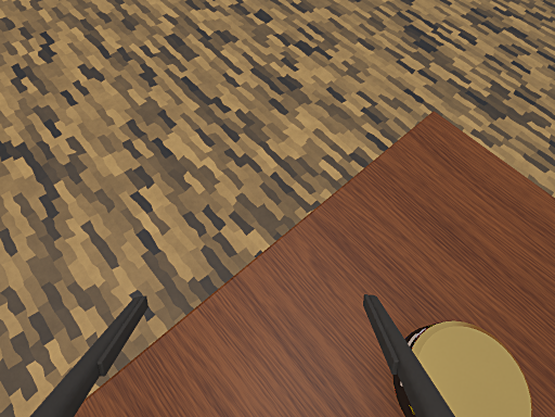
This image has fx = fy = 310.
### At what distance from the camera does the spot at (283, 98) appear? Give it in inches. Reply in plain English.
The image puts the spot at (283, 98) at a depth of 49.1 inches.

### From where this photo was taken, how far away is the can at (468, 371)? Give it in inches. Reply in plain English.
The can at (468, 371) has a depth from the camera of 8.5 inches.

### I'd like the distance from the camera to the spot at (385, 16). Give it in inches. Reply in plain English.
From where the picture was taken, the spot at (385, 16) is about 60.1 inches away.

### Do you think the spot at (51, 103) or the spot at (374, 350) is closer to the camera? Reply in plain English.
In this photo, of the spot at (51, 103) and the spot at (374, 350), the one closer to the camera is the spot at (374, 350).

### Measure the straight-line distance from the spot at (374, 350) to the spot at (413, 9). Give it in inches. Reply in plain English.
Taking depth into account, the spot at (374, 350) and the spot at (413, 9) are 71.7 inches apart.

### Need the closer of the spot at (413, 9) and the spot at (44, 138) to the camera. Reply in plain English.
Comparing the spot at (413, 9) and the spot at (44, 138), the smaller distance from the camera belongs to the spot at (44, 138).

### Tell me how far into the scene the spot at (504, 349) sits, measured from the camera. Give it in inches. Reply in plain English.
The estimated depth of the spot at (504, 349) from the camera is 8.8 inches.

